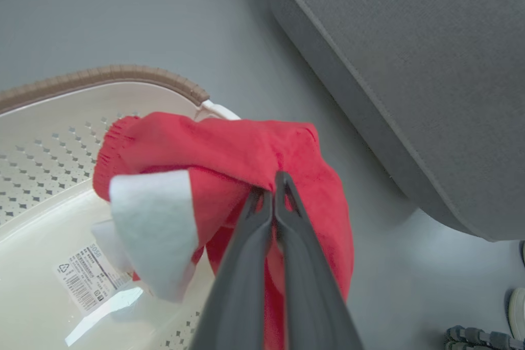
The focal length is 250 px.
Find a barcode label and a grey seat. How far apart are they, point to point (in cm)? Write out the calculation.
Barcode label: pixel (86, 273), depth ≈ 25.0 cm
Grey seat: pixel (460, 69), depth ≈ 24.3 cm
Offset across the image ≈ 43.5 cm
Depth offset = 25.0 - 24.3 = 0.7 cm
Straight-line distance = √(offset across the image² + depth offset²) = √(43.5² + 0.7²) = 43.5 cm
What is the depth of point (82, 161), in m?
0.238
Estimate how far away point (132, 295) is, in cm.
25.8
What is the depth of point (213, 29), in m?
0.430
